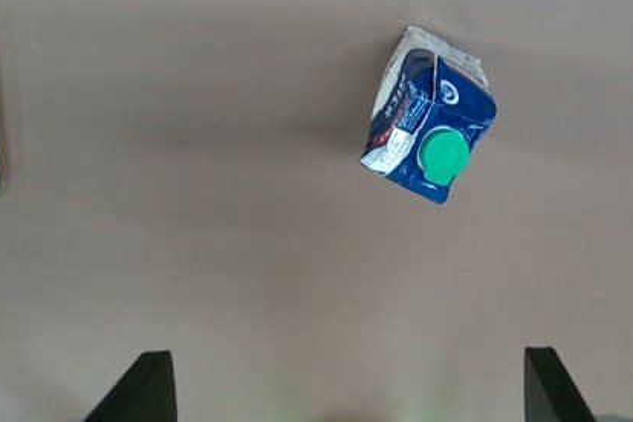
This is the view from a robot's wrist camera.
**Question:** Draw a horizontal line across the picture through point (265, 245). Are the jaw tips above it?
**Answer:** Nope

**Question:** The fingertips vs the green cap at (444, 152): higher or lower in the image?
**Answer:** Lower

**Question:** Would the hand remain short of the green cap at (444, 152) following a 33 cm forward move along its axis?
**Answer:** Nope

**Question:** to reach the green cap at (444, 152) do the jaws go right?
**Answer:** Yep

